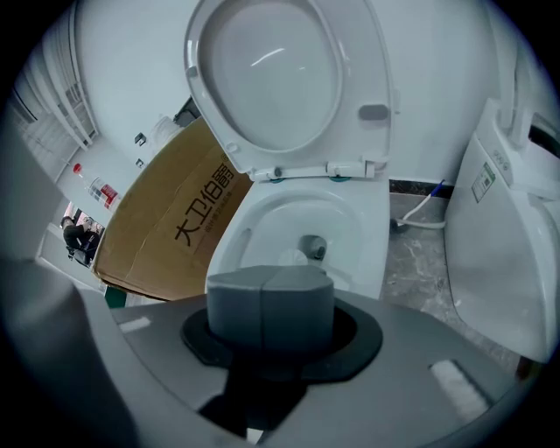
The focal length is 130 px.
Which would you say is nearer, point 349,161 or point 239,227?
point 349,161

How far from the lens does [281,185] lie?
0.335 meters

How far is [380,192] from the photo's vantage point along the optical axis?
0.203m

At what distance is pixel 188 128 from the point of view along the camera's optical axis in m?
0.339

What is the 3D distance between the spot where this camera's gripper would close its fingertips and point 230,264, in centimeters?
24.2

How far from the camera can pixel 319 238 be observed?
40.9cm

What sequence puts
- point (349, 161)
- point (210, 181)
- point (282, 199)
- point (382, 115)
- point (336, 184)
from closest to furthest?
point (382, 115), point (349, 161), point (336, 184), point (282, 199), point (210, 181)

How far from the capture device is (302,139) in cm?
22.0

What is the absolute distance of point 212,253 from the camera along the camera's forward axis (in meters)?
0.488

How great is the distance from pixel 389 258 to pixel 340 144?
19.78 inches

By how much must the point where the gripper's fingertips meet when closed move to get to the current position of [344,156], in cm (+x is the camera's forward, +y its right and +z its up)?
(9.8, 11.6, 16.9)

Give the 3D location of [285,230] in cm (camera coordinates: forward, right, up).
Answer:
(40.9, 1.1, -2.7)

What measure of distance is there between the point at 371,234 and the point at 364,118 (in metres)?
0.169

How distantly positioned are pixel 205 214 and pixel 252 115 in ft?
1.232

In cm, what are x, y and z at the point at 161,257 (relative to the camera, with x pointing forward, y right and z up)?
(33.1, -39.1, -11.5)

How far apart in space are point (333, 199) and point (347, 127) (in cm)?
14.2

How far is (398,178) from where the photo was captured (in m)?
0.478

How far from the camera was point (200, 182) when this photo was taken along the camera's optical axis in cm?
42.2

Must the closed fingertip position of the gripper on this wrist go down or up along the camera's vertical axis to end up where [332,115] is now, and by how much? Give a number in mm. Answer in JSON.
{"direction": "up", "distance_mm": 204}

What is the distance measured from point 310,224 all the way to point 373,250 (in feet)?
0.738

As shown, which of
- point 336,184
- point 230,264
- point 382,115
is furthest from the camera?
point 230,264

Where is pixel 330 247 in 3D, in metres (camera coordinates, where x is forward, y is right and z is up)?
(0.363, 0.138, -0.072)

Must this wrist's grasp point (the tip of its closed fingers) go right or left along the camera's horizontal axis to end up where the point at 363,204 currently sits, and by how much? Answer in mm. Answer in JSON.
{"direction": "right", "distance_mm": 151}

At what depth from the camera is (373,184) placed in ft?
0.709

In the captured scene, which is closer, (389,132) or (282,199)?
(389,132)

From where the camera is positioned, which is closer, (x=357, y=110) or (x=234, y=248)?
(x=357, y=110)

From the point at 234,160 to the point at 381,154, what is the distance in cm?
32.9
